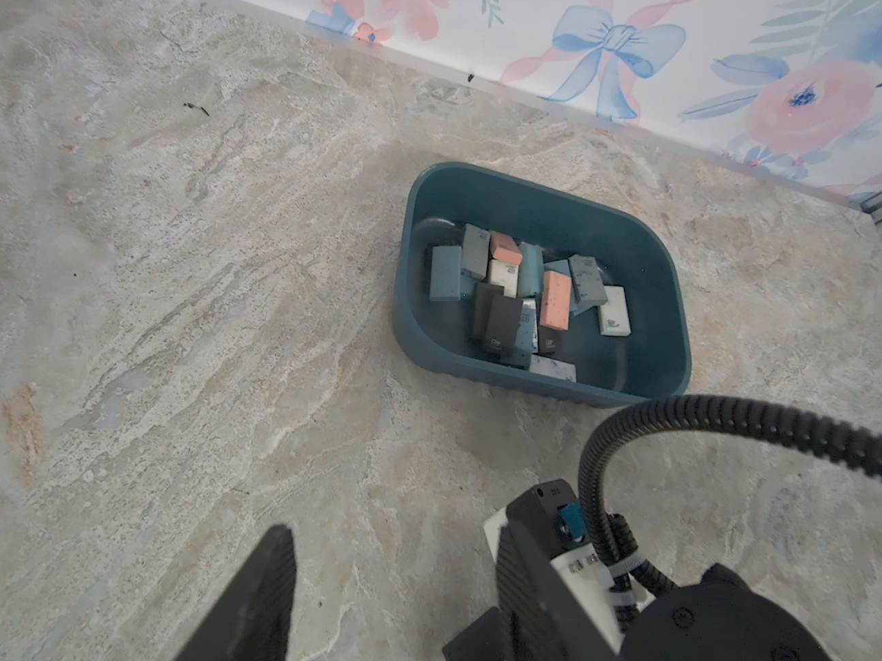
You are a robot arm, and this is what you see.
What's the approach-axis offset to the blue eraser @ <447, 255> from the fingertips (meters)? 0.288
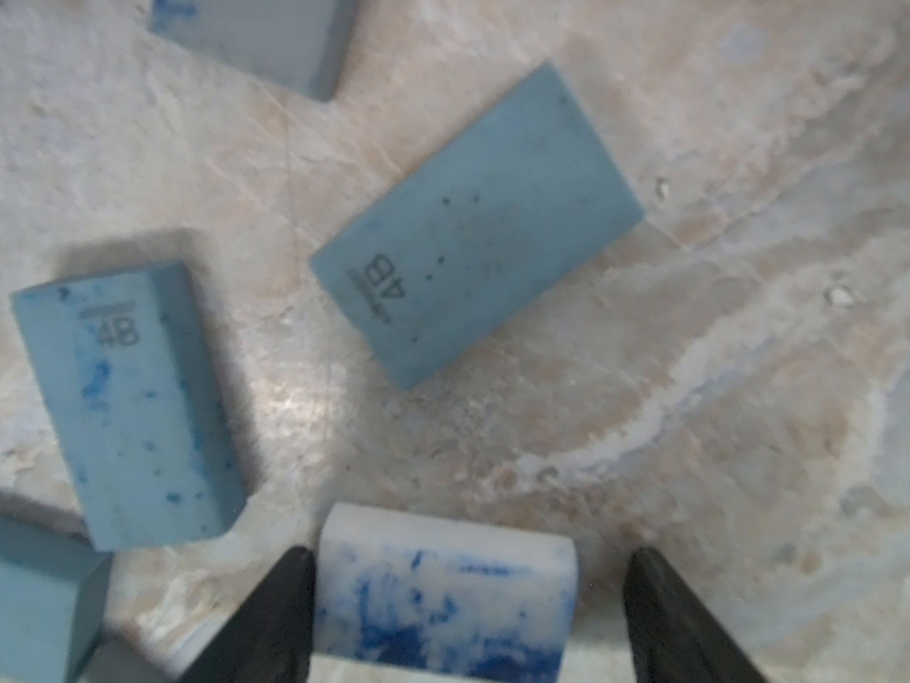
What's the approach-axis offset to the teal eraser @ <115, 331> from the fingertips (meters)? 0.007
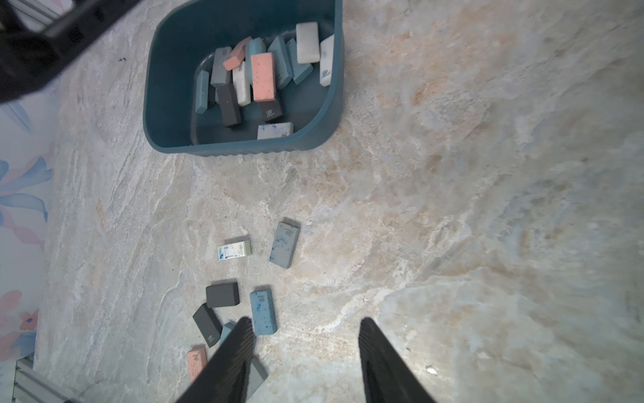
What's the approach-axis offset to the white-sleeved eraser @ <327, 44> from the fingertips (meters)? 0.225
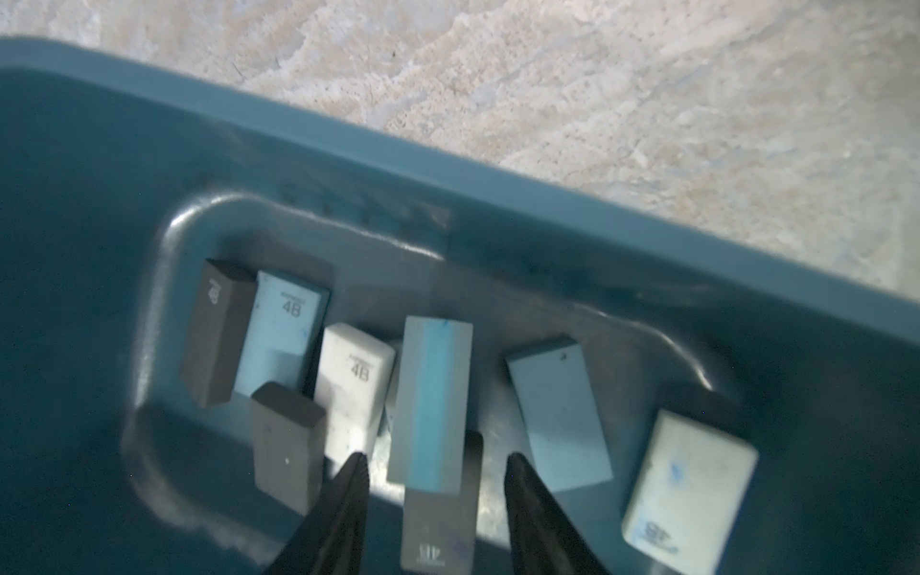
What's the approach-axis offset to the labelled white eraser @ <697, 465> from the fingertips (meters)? 0.006
